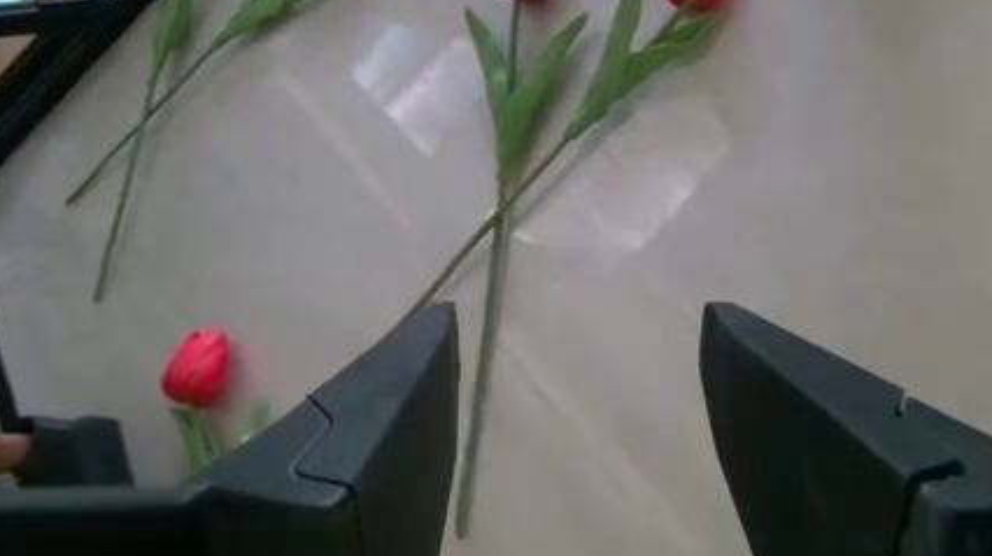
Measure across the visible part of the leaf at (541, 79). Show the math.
Physical span ≈ 9.2 cm
Edge pixels: (499, 164), (570, 22)
Apparent span = sqrt((570 - 499)^2 + (164 - 22)^2) = 159 px
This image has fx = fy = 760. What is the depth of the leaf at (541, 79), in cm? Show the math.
Distance from the camera = focal length * physical span / apparent span = 760 * 9.2 / 159 = 44.0 cm
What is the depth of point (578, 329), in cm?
37.1
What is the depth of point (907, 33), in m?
0.355
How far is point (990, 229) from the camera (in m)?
0.311
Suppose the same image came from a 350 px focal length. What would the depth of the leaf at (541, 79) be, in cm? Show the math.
Distance from the camera = focal length * physical span / apparent span = 350 * 9.2 / 159 = 20.3 cm
